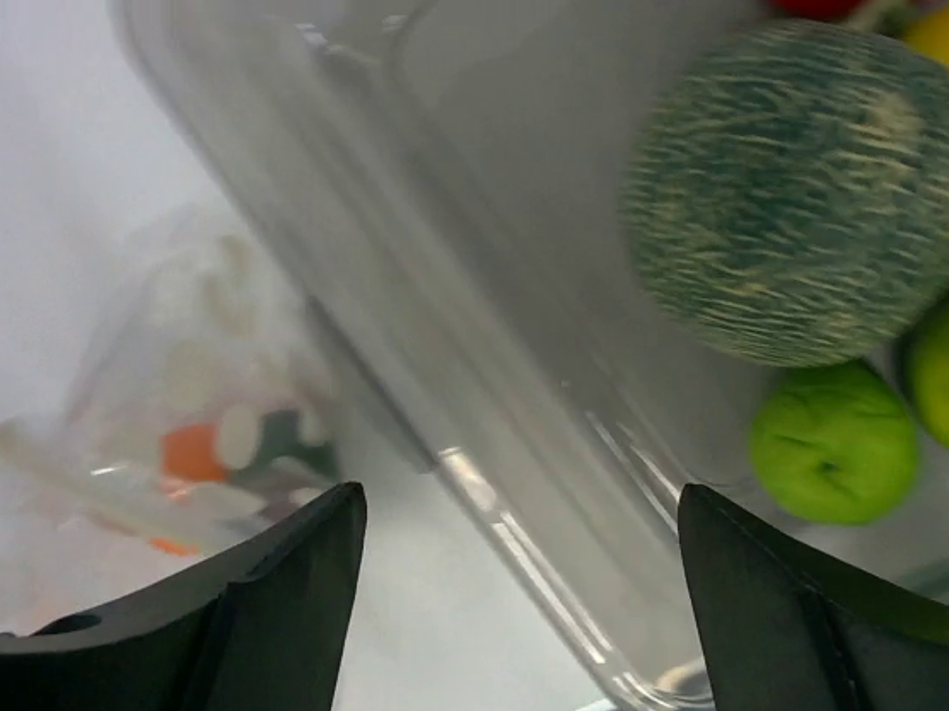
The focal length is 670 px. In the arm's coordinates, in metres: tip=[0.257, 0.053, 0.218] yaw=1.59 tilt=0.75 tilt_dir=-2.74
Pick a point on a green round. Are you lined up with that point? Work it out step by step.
Green round: at (833, 444)
Where the gripper would land, going straight down: (656, 381)
Gap right in the picture ≈ 0.077 m
Gap up in the picture ≈ -0.013 m
Picture right, in the arm's axes = (cos(yaw), sin(yaw)) = (cos(1.59), sin(1.59)) = (-0.019, 1.000)
Picture up, in the arm's axes = (-sin(yaw), cos(yaw)) = (-1.000, -0.019)
Move = gap right × picture right + gap up × picture up = 0.077 × (-0.019, 1.000) + (-0.013) × (-1.000, -0.019) = (0.012, 0.077) m
New position = tip + move = (0.257, 0.053) + (0.012, 0.077) = (0.269, 0.130) m
Distance to move = √(0.012² + 0.077²) = 0.078 m
Lined up (within 0.02 m)? 0.078 ≥ 0.02, so no
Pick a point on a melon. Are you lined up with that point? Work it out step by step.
Melon: at (804, 186)
Where the gripper would land, going straight down: (656, 381)
Gap right in the picture ≈ 0.058 m
Gap up in the picture ≈ 0.075 m
Picture right, in the arm's axes = (cos(yaw), sin(yaw)) = (cos(1.59), sin(1.59)) = (-0.019, 1.000)
Picture up, in the arm's axes = (-sin(yaw), cos(yaw)) = (-1.000, -0.019)
Move = gap right × picture right + gap up × picture up = 0.058 × (-0.019, 1.000) + 0.075 × (-1.000, -0.019) = (-0.076, 0.057) m
New position = tip + move = (0.257, 0.053) + (-0.076, 0.057) = (0.181, 0.110) m
Distance to move = √((-0.076)² + 0.057²) = 0.095 m
Lined up (within 0.02 m)? 0.095 ≥ 0.02, so no
